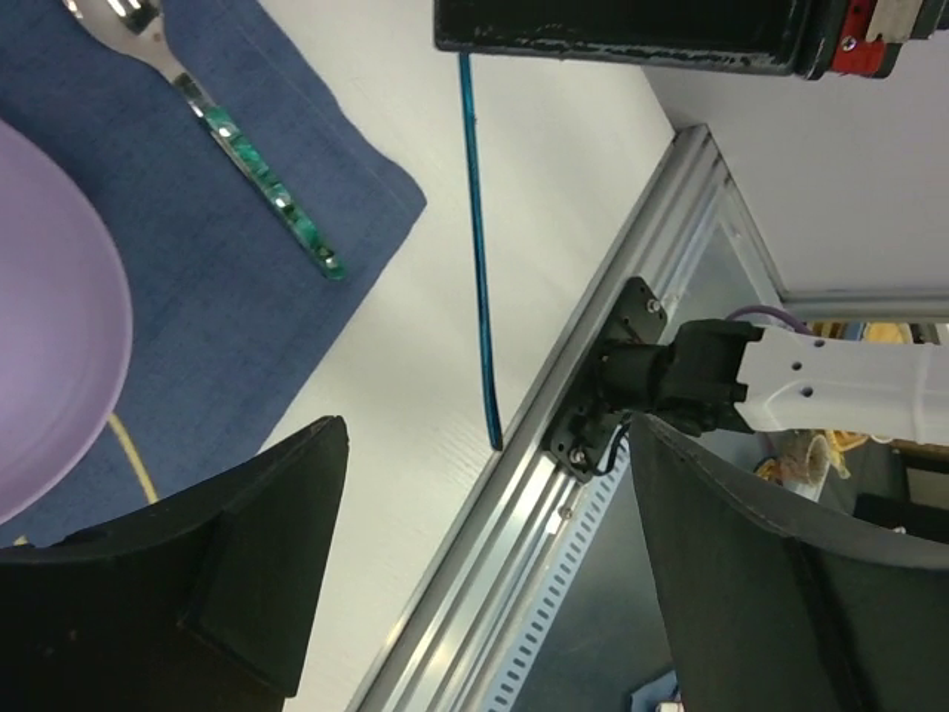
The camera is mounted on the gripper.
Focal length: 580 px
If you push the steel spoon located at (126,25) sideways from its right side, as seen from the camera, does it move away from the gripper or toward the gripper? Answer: Away from the gripper
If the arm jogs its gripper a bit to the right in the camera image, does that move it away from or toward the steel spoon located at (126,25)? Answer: Away from
